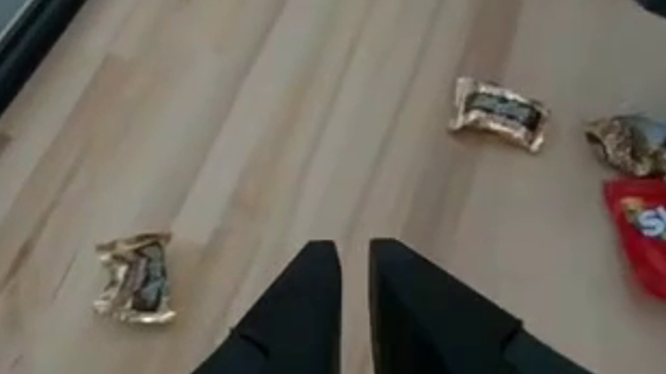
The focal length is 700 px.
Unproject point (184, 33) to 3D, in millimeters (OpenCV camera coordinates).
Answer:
(-95, -99, 439)

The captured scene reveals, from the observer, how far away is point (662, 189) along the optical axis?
0.365 m

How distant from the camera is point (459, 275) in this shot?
1.150 ft

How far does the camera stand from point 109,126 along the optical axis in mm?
401

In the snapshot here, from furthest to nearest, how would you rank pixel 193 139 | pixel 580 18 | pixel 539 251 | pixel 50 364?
pixel 580 18
pixel 193 139
pixel 539 251
pixel 50 364

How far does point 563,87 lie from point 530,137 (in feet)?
0.157

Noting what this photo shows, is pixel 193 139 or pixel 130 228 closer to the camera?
pixel 130 228

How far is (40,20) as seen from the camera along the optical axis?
42.9 centimetres

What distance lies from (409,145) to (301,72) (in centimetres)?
8.2

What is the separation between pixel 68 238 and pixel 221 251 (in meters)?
0.083

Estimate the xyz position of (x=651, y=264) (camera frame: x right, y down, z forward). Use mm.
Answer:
(148, 36, 340)

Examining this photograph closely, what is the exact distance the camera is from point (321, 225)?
1.200ft

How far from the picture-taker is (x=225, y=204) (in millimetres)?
373

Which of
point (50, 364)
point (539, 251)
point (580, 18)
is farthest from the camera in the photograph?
point (580, 18)

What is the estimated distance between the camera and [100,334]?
1.100 feet

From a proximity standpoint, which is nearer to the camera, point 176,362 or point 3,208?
point 176,362

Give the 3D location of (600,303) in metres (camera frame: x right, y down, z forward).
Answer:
(0.125, 0.054, 0.342)

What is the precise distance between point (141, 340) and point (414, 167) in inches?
6.58

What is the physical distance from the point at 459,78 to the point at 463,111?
0.028 meters

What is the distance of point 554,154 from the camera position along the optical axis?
0.386 m

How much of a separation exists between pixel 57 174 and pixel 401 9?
23.4 centimetres

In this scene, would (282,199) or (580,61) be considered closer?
(282,199)

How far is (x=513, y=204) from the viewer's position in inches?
14.59
